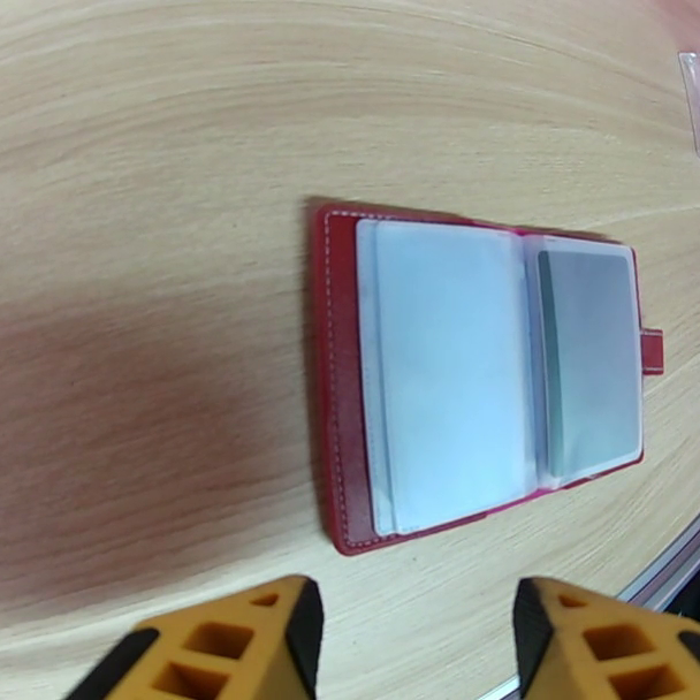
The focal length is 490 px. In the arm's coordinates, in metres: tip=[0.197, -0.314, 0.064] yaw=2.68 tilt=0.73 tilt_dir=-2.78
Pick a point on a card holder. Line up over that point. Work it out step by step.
Card holder: pixel (474, 370)
Spot straight below the gripper: (316, 525)
Gap right in the picture: about 0.047 m
Gap up in the picture: about 0.047 m
Picture right, in the arm's axes = (cos(yaw), sin(yaw)) = (cos(2.68), sin(2.68)) = (-0.895, 0.445)
Picture up, in the arm's axes = (-sin(yaw), cos(yaw)) = (-0.445, -0.895)
Move = gap right * picture right + gap up * picture up = 0.047 * (-0.895, 0.445) + 0.047 * (-0.445, -0.895) = (-0.063, -0.021) m
Target = tip + move = (0.197, -0.314) + (-0.063, -0.021) = (0.134, -0.335) m
Distance to move = sqrt((-0.063)^2 + (-0.021)^2) = 0.066 m
Lined up to begin with (within 0.02 m)? 0.066 >= 0.02, so no
